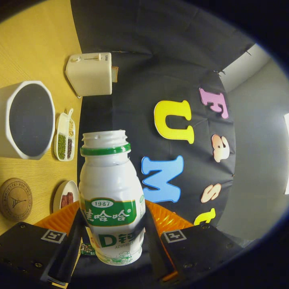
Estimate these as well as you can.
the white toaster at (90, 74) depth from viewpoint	33.7 cm
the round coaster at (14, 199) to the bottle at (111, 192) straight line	18.8 cm
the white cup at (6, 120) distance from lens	4.2 cm
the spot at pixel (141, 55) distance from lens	77.1 cm
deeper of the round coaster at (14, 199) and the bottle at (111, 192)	the round coaster
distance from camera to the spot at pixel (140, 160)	71.6 cm
